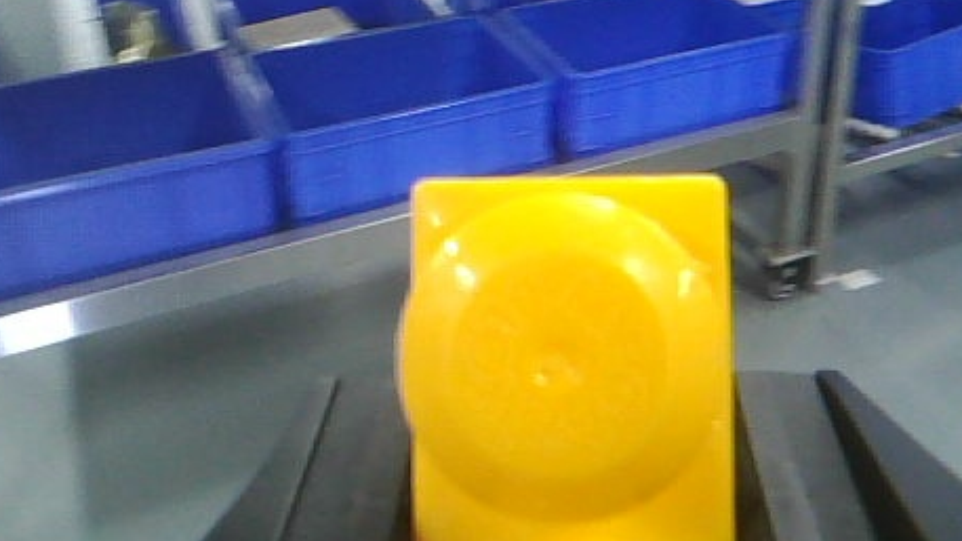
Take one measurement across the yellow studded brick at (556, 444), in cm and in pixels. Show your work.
True size ≈ 3.0 cm
Edges: (411, 446), (736, 443)
Size in the image = √((736 - 411)² + (446 - 443)²) = 325 px
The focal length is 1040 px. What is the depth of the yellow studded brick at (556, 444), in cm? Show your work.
Depth = focal length × true size / size in the image = 1040 × 3.0 / 325 = 9.6 cm
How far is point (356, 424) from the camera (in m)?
0.10
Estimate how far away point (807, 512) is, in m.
0.09
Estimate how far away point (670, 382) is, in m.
0.09
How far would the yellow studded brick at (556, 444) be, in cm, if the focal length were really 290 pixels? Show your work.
Depth = focal length × true size / size in the image = 290 × 3.0 / 325 = 2.7 cm
